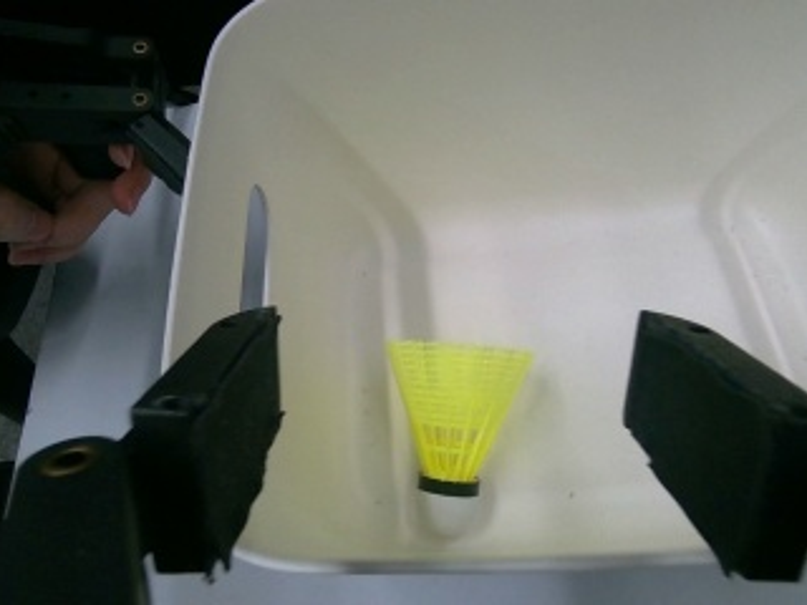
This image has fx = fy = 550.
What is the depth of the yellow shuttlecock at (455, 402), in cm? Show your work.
Actual size ≈ 6.1 cm
Opposite edges: (448, 492), (461, 344)
Size in pixels = √((461 - 448)² + (492 - 344)²) = 149 px
Distance from the camera = focal length · actual size / size in pixels = 550 · 6.1 / 149 = 22.5 cm
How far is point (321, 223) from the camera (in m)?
0.26
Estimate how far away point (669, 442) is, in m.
0.09
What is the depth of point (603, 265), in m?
0.29
